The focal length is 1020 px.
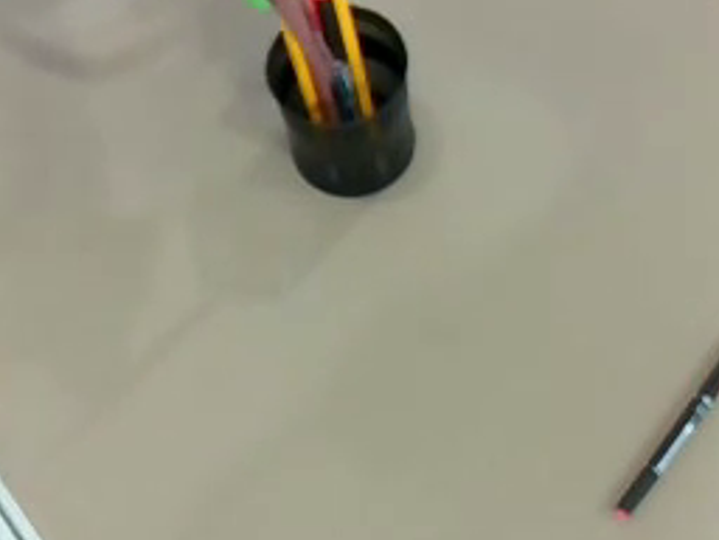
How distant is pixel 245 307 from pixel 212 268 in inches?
1.41

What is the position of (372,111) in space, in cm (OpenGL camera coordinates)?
(0.8, 10.0, -63.4)

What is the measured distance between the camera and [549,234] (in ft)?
2.087

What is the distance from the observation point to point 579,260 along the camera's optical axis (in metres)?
0.628

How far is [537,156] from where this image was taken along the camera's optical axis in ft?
2.152

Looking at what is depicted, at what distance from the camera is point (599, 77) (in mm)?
673

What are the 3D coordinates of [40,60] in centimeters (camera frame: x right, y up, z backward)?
(-23.5, 15.7, -72.1)

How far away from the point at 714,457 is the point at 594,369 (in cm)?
9.1

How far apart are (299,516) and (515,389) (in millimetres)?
149

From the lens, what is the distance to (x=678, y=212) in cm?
63.4

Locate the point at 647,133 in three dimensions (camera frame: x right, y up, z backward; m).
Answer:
(0.190, 0.091, -0.655)

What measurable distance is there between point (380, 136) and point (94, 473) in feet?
0.887

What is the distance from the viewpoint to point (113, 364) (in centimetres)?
63.2

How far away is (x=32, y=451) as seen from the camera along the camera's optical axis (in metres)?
0.617

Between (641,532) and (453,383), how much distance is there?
14.4cm

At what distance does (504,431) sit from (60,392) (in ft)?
0.917

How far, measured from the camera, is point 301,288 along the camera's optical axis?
25.17 inches

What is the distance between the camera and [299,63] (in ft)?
1.964
